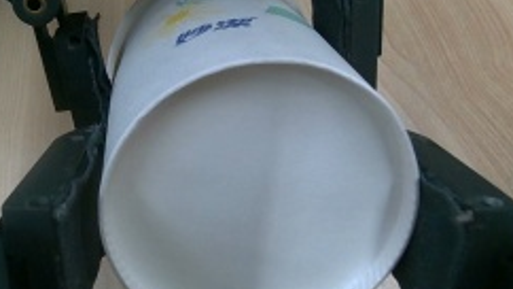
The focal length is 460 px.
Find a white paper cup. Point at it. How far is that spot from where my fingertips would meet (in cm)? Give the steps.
Where the fingertips would meet: pixel (237, 160), depth: about 11.2 cm
White paper cup: pixel (259, 198), depth: about 7.4 cm
Forward = object depth - fingertip depth = 7.4 - 11.2 = -3.8 cm
Right of the fingertips: about 0.1 cm
Down from the fingertips: about 0.4 cm
Distance = sqrt(forward^2 + right^2 + down^2) = sqrt((-3.8)^2 + 0.1^2 + 0.4^2) = 3.8 cm
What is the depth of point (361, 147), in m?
0.072
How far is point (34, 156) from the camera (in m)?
0.235
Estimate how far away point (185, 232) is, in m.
0.075
